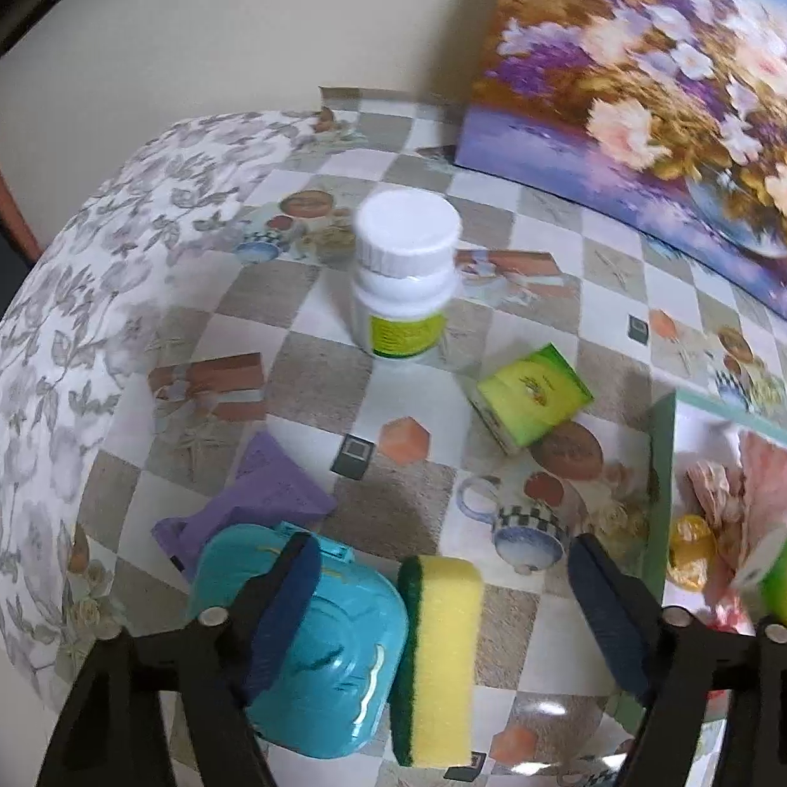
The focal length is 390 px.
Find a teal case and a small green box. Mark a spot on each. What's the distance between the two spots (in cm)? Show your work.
Teal case: pixel (322, 647), depth ≈ 11.3 cm
Small green box: pixel (531, 396), depth ≈ 22.6 cm
Difference across the image ≈ 13.3 cm
Depth difference = 22.6 - 11.3 = 11.3 cm
Total distance = √(difference across the image² + depth difference²) = √(13.3² + 11.3²) = 17.5 cm
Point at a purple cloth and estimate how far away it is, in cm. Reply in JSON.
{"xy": [252, 501], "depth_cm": 17.6}
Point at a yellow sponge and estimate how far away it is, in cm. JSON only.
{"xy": [439, 659], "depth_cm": 13.3}
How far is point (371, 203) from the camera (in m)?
0.161
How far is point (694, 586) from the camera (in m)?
0.203
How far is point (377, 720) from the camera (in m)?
0.114
